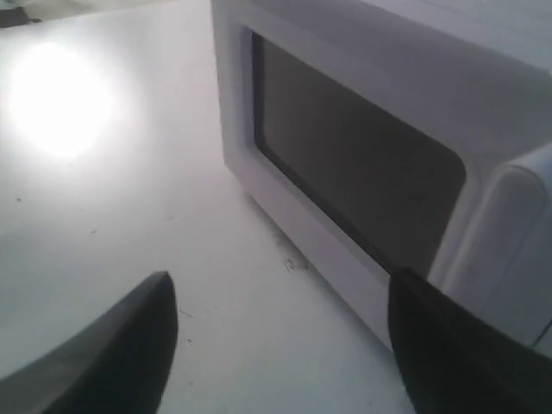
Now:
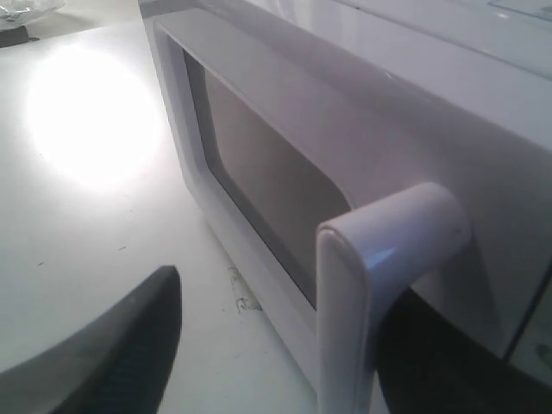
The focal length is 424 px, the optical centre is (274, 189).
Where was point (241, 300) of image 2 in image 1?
[288, 261]
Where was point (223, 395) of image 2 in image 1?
[288, 334]
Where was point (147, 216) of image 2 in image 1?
[189, 186]
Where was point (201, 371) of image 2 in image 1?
[265, 315]
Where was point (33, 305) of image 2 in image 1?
[98, 258]
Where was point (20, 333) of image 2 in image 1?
[91, 282]
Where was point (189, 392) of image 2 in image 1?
[258, 332]
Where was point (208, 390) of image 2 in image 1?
[274, 330]
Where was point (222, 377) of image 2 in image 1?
[285, 320]
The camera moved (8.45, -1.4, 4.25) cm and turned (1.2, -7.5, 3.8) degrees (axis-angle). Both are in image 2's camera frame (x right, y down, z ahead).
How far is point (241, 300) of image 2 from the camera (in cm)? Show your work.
Same point in image 1: (288, 261)
Lens distortion: small
Without the rotation = (288, 261) rotated by (-1.2, 7.5, -3.8) degrees = (349, 268)
Parallax in x = 349 - 241 = 108 px
Pixels from centre = 349 - 274 = 75 px
Depth = (focal length * move right - pixels from centre * move ahead) / parallax = (424 * 8.45 - 75 * 4.25) / 108 = (3582.8 - 318.75) / 108 = 3264.05 / 108 = 30.2 cm
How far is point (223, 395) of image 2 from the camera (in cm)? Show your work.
Same point in image 1: (288, 334)
Lens distortion: small
Without the rotation = (288, 334) rotated by (-1.2, 7.5, -3.8) degrees = (355, 343)
Parallax in x = 355 - 223 = 132 px
Pixels from centre = 355 - 274 = 81 px
Depth = (focal length * move right - pixels from centre * move ahead) / parallax = (424 * 8.45 - 81 * 4.25) / 132 = (3582.8 - 344.25) / 132 = 3238.55 / 132 = 24.5 cm
